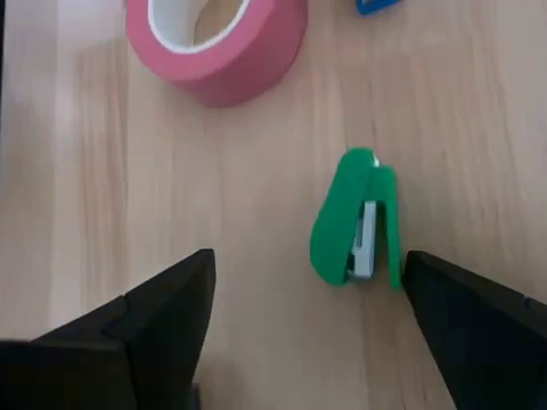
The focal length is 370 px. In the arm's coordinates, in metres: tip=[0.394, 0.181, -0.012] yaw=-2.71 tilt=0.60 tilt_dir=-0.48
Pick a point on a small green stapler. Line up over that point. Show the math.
Small green stapler: at (357, 222)
Where the gripper would land: (317, 265)
Offset right in the picture ~ 0.014 m
Offset up in the picture ~ 0.012 m
Picture right, in the arm's axes = (cos(yaw), sin(yaw)) = (cos(-2.71), sin(-2.71)) = (-0.908, -0.418)
Picture up, in the arm's axes = (-sin(yaw), cos(yaw)) = (0.418, -0.908)
Move = offset right * picture right + offset up * picture up = 0.014 * (-0.908, -0.418) + 0.012 * (0.418, -0.908) = (-0.008, -0.017) m
Target = tip + move = (0.394, 0.181) + (-0.008, -0.017) = (0.386, 0.164) m
Length of the move = sqrt((-0.008)**2 + (-0.017)**2) = 0.019 m
Lined up to begin with (within 0.02 m)? 0.019 < 0.02, so yes
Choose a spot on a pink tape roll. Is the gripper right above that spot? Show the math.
Pink tape roll: at (217, 41)
Where the gripper would land: (317, 265)
Offset right in the picture ~ -0.023 m
Offset up in the picture ~ 0.063 m
Picture right, in the arm's axes = (cos(yaw), sin(yaw)) = (cos(-2.71), sin(-2.71)) = (-0.908, -0.418)
Picture up, in the arm's axes = (-sin(yaw), cos(yaw)) = (0.418, -0.908)
Move = offset right * picture right + offset up * picture up = -0.023 * (-0.908, -0.418) + 0.063 * (0.418, -0.908) = (0.047, -0.048) m
Target = tip + move = (0.394, 0.181) + (0.047, -0.048) = (0.441, 0.133) m
Length of the move = sqrt(0.047**2 + (-0.048)**2) = 0.067 m
Lined up (within 0.02 m)? 0.067 >= 0.02, so no
